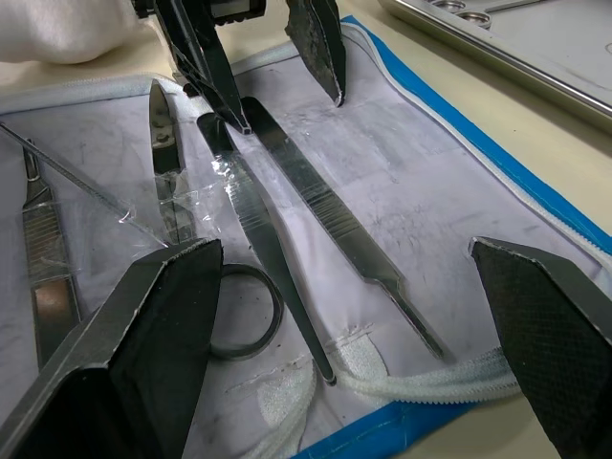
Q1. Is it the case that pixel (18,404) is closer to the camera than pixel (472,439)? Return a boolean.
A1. True

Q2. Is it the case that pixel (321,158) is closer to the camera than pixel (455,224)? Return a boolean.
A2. False

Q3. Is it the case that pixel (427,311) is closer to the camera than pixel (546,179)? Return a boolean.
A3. True

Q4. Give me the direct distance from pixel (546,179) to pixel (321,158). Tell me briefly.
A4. Roughly 7.4 centimetres.

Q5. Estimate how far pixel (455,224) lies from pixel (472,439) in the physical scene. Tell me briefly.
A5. Somewhere around 5.7 centimetres.

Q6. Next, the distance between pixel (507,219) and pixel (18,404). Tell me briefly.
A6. Somewhere around 12.1 centimetres.

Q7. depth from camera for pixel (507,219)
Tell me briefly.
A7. Maybe 11.1 centimetres.

